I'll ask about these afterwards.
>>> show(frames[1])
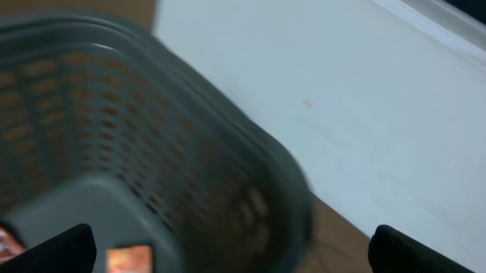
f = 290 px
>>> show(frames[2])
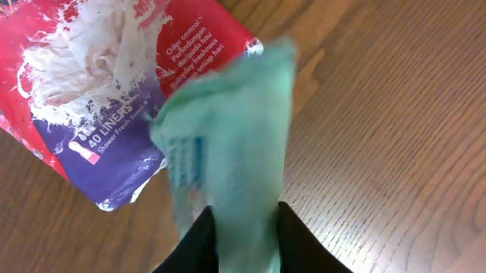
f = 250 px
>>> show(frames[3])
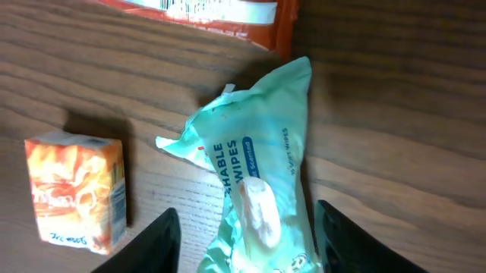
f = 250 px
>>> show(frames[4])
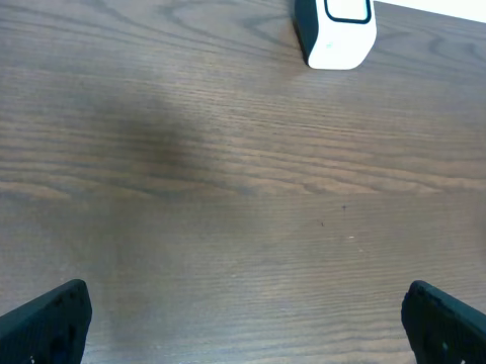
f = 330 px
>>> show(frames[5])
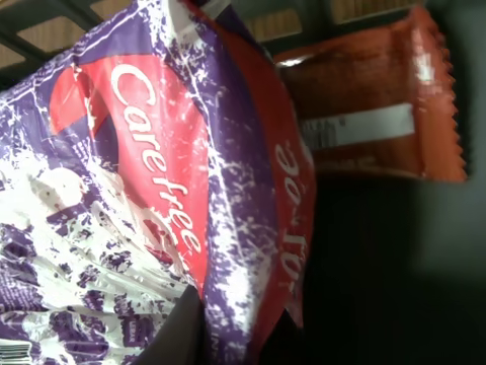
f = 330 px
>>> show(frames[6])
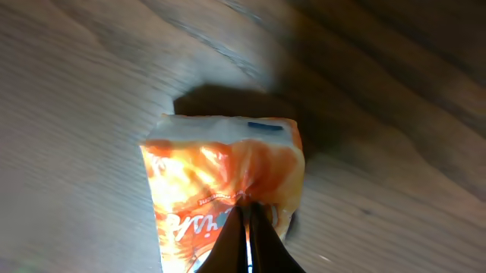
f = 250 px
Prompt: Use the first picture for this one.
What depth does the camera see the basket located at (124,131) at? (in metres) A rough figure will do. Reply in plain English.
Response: Approximately 0.35 m.

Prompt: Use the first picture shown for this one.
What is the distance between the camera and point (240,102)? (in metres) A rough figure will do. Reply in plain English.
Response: 0.59 m or so.

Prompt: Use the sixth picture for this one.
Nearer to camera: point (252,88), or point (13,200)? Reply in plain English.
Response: Point (252,88) sits closer.

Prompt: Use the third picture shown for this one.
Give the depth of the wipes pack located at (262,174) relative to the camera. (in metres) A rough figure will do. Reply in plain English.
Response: Estimated at 0.10 m.

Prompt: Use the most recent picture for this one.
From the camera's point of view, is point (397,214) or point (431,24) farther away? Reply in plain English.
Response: The farther one is point (397,214).

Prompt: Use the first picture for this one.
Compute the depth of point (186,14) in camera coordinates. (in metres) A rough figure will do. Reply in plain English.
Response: About 0.55 m.

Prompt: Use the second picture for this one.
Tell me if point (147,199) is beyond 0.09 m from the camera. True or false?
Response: True.

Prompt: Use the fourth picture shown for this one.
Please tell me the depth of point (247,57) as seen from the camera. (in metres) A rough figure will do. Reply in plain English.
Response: Estimated at 0.43 m.

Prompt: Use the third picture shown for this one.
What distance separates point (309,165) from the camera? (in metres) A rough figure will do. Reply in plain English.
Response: 0.14 m from the camera.

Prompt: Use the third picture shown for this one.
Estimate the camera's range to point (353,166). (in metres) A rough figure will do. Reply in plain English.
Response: That's 0.13 m.

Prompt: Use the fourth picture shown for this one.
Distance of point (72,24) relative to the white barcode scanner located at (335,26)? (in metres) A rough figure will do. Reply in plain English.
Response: Best guess: 0.31 m.

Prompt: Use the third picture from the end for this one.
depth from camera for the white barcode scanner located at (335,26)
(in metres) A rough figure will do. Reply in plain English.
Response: I'd estimate 0.40 m.

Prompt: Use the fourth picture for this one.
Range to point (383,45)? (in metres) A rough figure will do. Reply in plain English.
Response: It's roughly 0.52 m from the lens.

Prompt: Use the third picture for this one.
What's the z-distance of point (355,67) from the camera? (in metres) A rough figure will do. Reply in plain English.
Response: 0.12 m or so.

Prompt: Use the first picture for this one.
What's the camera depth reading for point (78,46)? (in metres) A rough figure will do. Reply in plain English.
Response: Estimated at 0.28 m.

